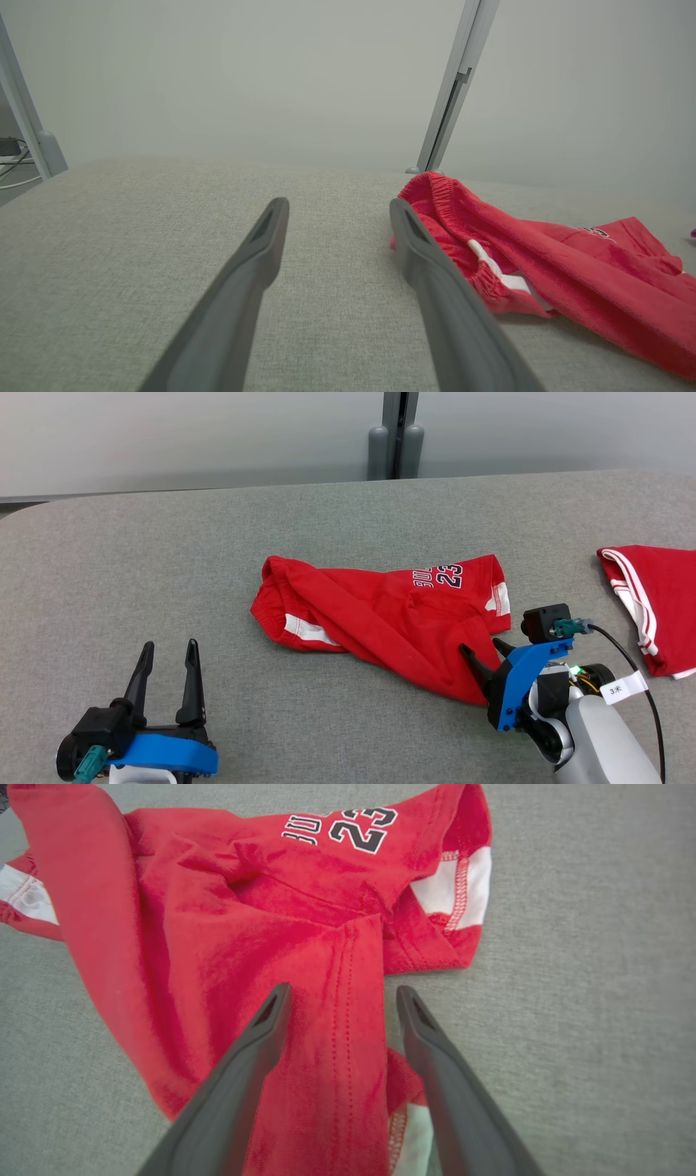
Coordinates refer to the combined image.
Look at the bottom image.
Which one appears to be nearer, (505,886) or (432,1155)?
(432,1155)

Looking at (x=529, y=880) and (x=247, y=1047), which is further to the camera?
(x=529, y=880)

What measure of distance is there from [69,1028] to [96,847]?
0.113m

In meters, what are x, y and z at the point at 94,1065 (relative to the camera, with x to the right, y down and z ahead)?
(-0.144, 0.051, 0.149)

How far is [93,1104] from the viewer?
142mm

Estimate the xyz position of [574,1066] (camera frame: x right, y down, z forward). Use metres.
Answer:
(0.094, 0.036, 0.105)

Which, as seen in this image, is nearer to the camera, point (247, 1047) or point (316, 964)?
point (247, 1047)

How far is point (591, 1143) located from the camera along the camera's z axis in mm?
96

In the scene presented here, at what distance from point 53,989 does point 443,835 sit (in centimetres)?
26.4

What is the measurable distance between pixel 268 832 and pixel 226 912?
2.49 inches

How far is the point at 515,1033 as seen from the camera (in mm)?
112

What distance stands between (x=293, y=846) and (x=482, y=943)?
0.364 ft

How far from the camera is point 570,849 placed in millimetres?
141

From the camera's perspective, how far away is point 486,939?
129mm

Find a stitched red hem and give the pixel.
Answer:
(340, 1012)

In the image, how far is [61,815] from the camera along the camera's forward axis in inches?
5.95

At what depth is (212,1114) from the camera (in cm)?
5.9

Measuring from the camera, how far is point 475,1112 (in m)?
0.060
